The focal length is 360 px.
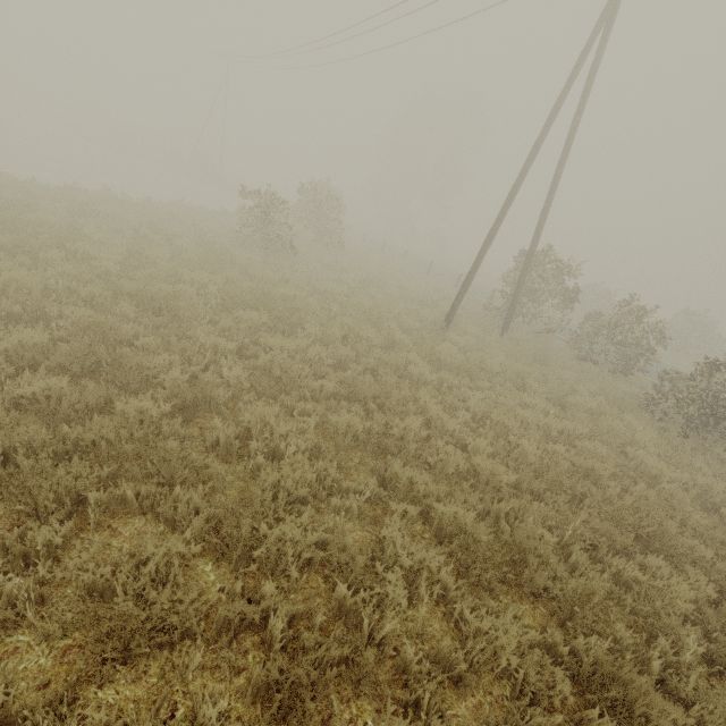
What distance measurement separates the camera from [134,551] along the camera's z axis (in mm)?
3320

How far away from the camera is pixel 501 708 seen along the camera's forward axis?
10.1ft

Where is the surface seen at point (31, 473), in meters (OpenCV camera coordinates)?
(-2.86, 0.95, 3.12)

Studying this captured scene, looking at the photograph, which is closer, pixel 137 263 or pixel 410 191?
pixel 137 263

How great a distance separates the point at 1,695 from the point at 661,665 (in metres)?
5.61

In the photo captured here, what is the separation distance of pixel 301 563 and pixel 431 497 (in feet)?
6.52

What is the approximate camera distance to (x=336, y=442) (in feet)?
18.5

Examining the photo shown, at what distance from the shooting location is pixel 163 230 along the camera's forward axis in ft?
40.0

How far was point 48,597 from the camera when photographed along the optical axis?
107 inches

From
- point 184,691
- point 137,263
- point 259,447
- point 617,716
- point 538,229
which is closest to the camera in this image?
point 184,691

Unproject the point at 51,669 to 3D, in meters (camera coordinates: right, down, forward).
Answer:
(-2.13, 2.10, 2.48)

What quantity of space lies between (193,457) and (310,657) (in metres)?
2.59

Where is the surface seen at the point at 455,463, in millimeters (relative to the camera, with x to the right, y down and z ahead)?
(1340, 1455, 5262)

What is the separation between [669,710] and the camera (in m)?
2.73

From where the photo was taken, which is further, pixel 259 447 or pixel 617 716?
pixel 259 447

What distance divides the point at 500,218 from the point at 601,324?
17.8 ft

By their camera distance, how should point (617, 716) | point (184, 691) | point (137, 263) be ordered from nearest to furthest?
point (184, 691), point (617, 716), point (137, 263)

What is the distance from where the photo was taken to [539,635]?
356cm

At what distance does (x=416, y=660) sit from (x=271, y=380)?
14.7 feet

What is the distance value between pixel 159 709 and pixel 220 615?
58 cm

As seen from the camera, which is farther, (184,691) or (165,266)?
(165,266)

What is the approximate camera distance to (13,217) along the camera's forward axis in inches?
343

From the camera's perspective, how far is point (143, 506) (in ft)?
11.8
